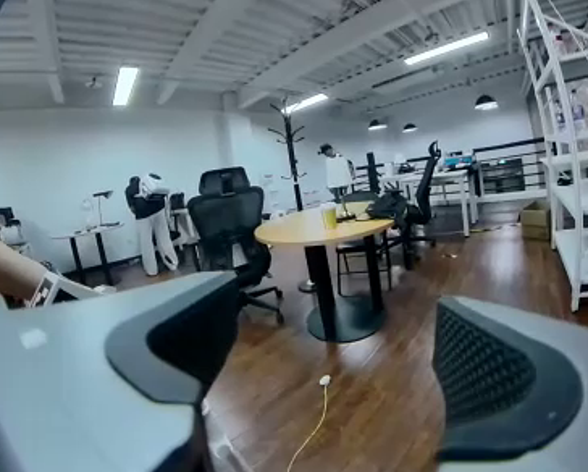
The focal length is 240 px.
1. Compute the depth of the surface at (445, 128) in camera coordinates. Answer in feet.
11.9 feet
2. Can you tell how far the surface at (188, 25) is from the camera in feet?
6.9 feet
3. Need the farther of the surface at (299, 152) and the surface at (155, 83) from the camera.
The surface at (299, 152)
